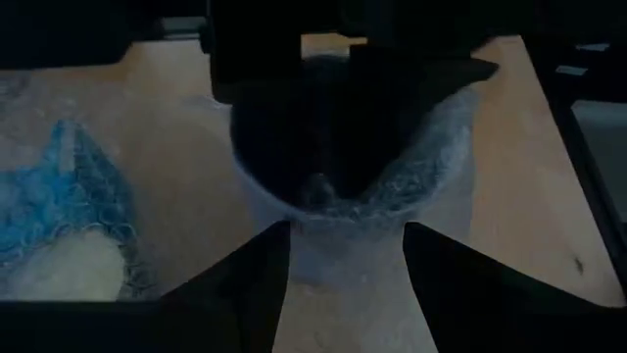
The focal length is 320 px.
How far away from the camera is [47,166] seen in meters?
0.163

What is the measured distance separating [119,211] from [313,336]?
0.137 metres

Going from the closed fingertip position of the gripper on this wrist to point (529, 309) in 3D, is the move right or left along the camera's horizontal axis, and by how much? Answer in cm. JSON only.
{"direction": "right", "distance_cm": 2.6}

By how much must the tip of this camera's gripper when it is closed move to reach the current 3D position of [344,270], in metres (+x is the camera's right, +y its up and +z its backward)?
(0.007, -0.036, -0.085)

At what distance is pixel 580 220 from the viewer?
0.228 meters

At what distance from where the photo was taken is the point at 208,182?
8.63 inches

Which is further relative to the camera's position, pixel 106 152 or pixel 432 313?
pixel 106 152

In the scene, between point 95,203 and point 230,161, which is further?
point 230,161

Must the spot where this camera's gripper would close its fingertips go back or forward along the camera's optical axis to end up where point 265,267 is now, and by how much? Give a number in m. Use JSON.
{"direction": "back", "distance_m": 0.036}

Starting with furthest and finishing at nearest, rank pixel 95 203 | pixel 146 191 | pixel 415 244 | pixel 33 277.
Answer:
pixel 146 191
pixel 95 203
pixel 33 277
pixel 415 244

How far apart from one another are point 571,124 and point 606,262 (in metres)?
0.132

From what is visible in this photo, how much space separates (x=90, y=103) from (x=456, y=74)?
0.268m

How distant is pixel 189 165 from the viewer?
0.741 feet

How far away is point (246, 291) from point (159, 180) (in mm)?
183

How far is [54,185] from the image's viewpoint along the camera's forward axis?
16.2 cm

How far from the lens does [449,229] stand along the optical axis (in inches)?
8.45

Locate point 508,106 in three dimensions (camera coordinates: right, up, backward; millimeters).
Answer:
(176, 67, -288)

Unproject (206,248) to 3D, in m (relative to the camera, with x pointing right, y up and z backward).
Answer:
(-0.068, -0.043, -0.195)

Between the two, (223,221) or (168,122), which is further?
(168,122)

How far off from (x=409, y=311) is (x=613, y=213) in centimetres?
18.0

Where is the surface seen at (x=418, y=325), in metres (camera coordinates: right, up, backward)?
(0.059, -0.083, -0.181)

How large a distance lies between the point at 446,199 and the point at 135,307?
0.736ft

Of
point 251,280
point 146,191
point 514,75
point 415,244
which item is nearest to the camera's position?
point 251,280

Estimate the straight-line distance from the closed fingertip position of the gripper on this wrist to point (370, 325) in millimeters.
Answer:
96

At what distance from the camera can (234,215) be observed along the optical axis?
0.682 feet

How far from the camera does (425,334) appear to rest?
0.178 m

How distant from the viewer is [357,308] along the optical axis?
183 millimetres
